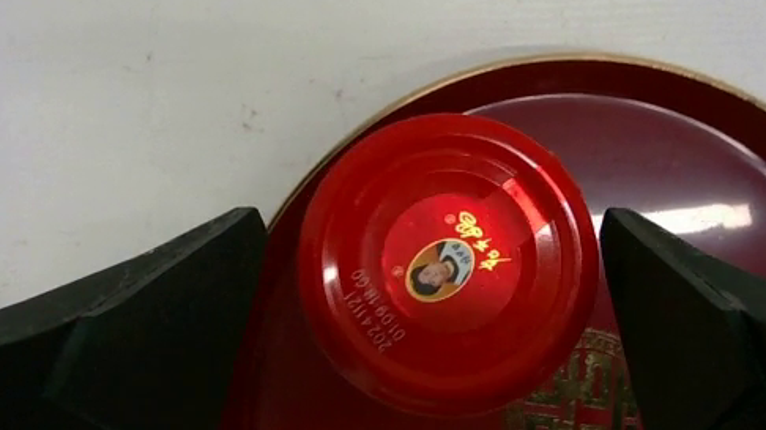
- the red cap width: 0.065 metres
